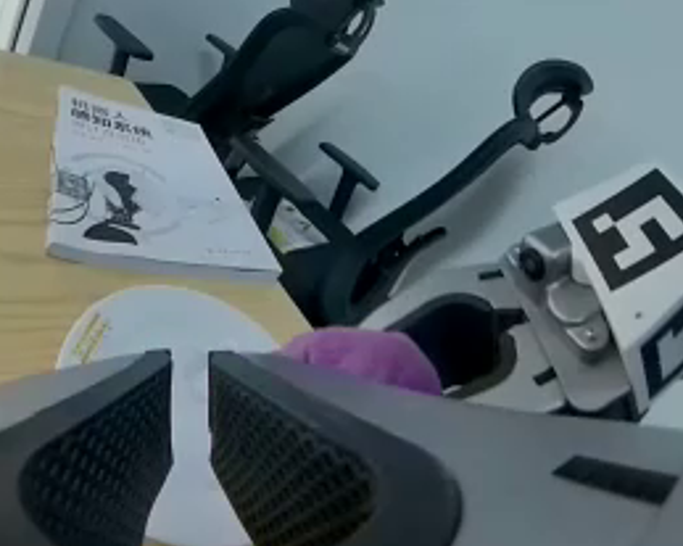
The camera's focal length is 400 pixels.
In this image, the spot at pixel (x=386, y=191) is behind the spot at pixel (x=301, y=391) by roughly 1358 millimetres.
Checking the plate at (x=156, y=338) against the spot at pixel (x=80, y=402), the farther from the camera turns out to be the plate at (x=156, y=338).
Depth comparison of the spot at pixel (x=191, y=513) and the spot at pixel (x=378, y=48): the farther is the spot at pixel (x=378, y=48).
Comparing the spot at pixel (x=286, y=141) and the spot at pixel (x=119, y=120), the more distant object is the spot at pixel (x=286, y=141).
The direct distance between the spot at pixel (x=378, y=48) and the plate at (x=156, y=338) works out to 1477 millimetres.
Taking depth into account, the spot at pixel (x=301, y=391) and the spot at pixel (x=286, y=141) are 1677 millimetres apart.
